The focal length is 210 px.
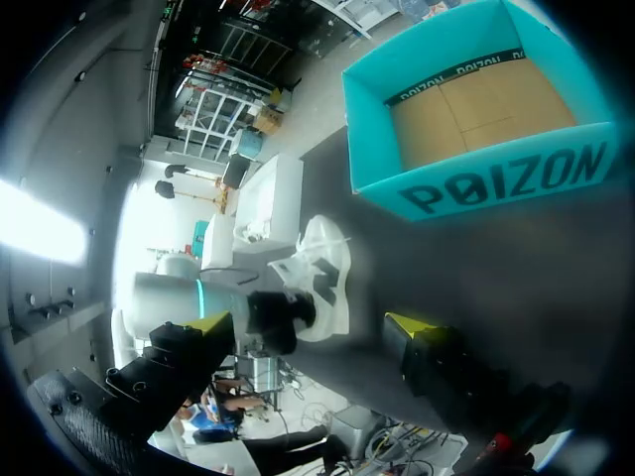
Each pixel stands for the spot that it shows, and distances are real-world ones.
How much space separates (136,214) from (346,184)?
4.798m

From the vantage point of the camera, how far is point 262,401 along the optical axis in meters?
2.022

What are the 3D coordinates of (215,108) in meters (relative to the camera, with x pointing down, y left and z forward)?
(-2.647, 1.926, 3.324)

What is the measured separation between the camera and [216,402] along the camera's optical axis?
4.776 ft

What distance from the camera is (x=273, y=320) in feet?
1.106

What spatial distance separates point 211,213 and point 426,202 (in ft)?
15.402

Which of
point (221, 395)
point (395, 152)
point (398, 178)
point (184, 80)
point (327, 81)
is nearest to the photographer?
point (398, 178)

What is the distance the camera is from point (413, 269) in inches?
12.94

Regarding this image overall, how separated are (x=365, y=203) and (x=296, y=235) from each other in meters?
0.261

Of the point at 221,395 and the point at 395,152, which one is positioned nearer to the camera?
the point at 395,152

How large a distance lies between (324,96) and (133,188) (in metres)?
4.329

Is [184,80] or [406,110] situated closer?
[406,110]

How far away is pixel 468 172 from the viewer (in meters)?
0.162

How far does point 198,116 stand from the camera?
3.215m

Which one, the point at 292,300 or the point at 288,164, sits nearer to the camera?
the point at 292,300

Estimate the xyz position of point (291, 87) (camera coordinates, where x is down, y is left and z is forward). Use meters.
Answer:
(-2.667, 0.346, 2.978)

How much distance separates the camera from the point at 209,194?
4311 mm

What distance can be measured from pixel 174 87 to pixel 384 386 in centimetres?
605.5

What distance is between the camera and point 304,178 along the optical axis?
0.665 metres

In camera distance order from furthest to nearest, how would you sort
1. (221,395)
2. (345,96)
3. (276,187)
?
(221,395)
(276,187)
(345,96)

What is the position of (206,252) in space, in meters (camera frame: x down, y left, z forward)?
(0.086, 0.681, 1.253)

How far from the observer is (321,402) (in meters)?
1.395

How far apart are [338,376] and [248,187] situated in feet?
2.590
